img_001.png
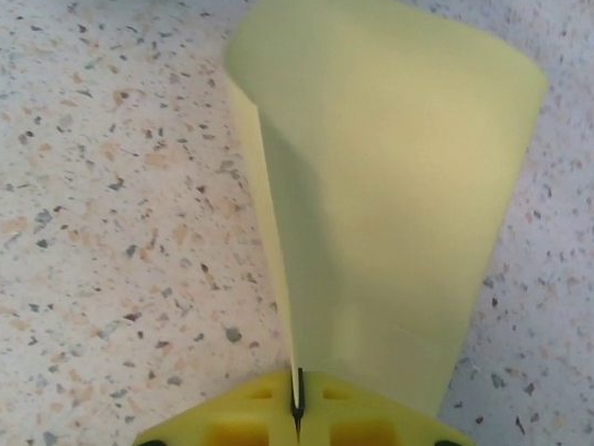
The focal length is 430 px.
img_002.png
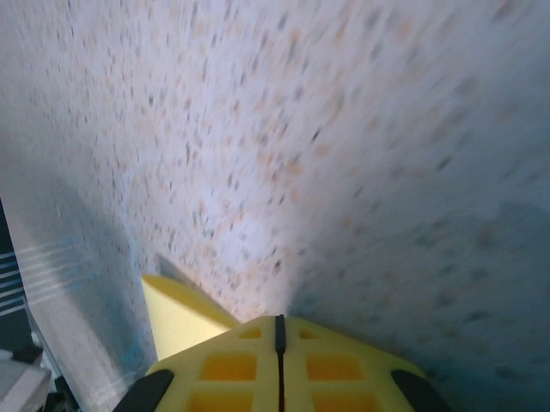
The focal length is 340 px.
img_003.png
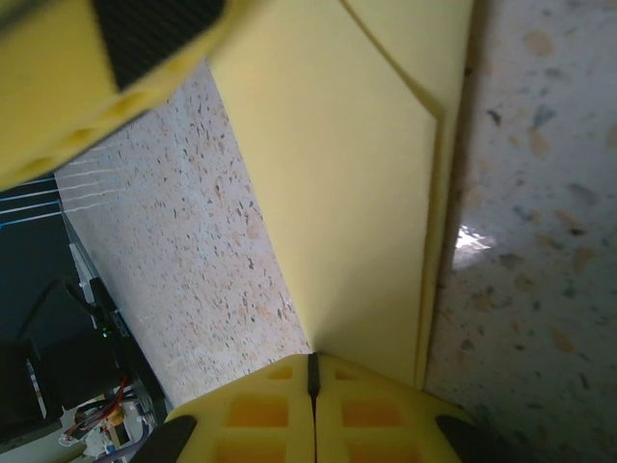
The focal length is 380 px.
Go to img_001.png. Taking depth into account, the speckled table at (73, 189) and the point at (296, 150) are 5.7 centimeters apart.
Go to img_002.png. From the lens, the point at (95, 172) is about 18.2 centimeters away.
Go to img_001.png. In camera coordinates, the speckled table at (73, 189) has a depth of 10.2 centimeters.
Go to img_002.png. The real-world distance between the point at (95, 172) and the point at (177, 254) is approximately 8.4 centimeters.
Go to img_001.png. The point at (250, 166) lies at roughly 11.4 centimeters from the camera.
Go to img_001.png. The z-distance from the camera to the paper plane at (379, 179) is 12.0 centimeters.
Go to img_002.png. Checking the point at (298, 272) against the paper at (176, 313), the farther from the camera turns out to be the paper at (176, 313).
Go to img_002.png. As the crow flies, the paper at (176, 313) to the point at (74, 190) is 14.0 centimeters.
